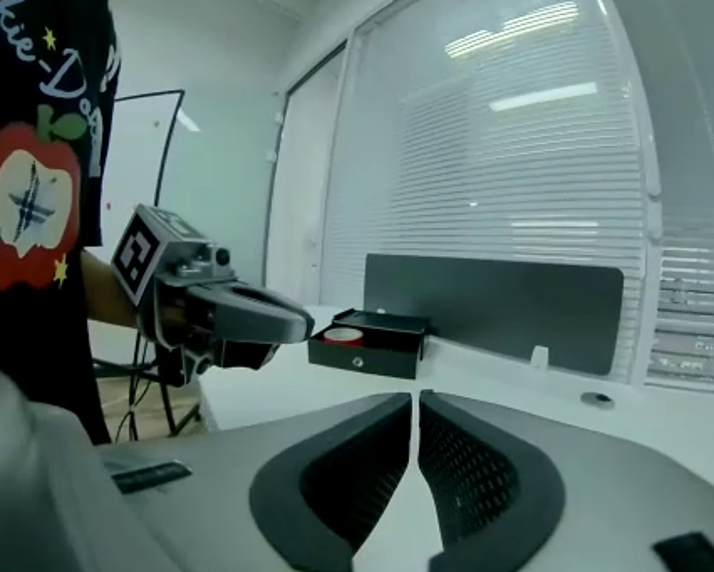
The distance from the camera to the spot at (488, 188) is 0.600 m.
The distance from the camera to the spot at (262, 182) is 1.902 m.
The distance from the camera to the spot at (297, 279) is 1.713 m.
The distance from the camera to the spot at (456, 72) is 0.651 m.
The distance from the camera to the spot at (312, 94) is 1.570 m.
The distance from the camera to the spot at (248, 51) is 1.620 m.
